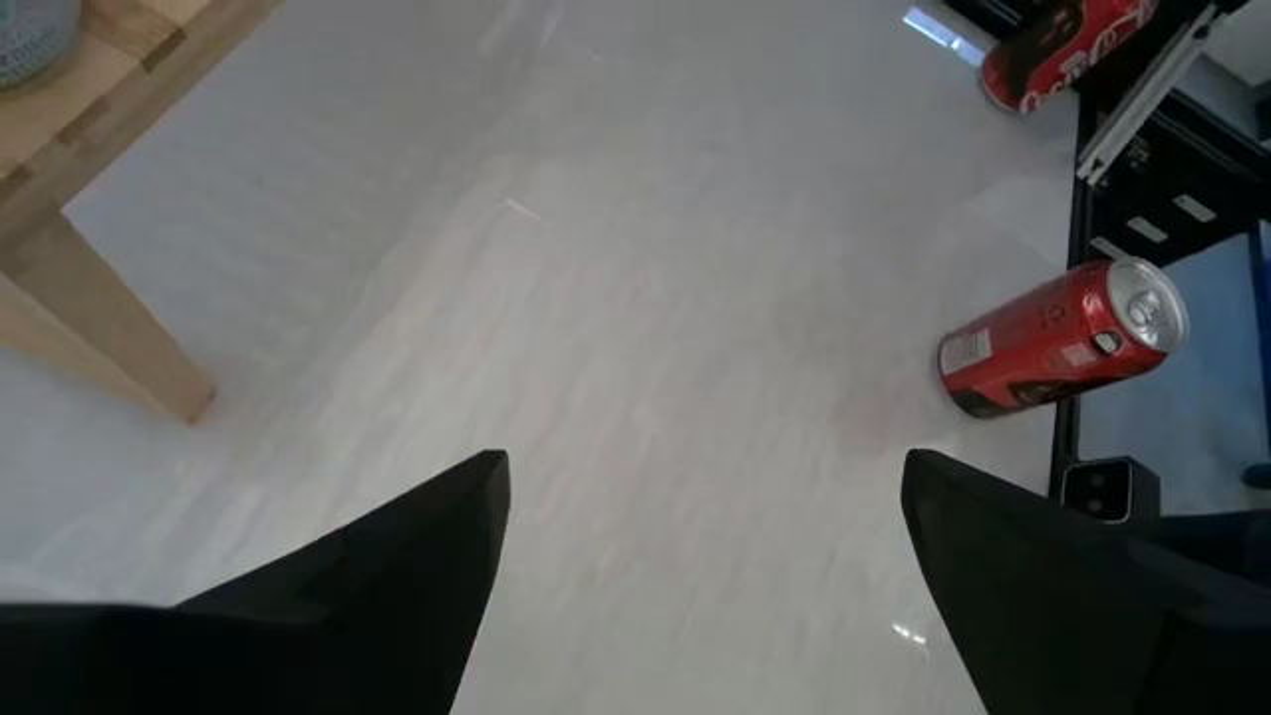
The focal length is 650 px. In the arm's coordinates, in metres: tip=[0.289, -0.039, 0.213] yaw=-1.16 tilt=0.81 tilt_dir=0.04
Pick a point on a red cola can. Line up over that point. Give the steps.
Red cola can: pixel (1093, 328)
Spot straight below the gripper: (499, 575)
Error right in the image: about 0.276 m
Error up in the image: about 0.119 m
Image right, in the arm's axes = (cos(yaw), sin(yaw)) = (cos(-1.16), sin(-1.16)) = (0.399, -0.917)
Image up, in the arm's axes = (-sin(yaw), cos(yaw)) = (0.917, 0.399)
Move = error right * image right + error up * image up = 0.276 * (0.399, -0.917) + 0.119 * (0.917, 0.399) = (0.219, -0.206) m
Target = tip + move = (0.289, -0.039) + (0.219, -0.206) = (0.508, -0.245) m
Distance to move = sqrt(0.219^2 + (-0.206)^2) = 0.301 m
Lined up before the move (within 0.02 m)? 0.301 >= 0.02, so no
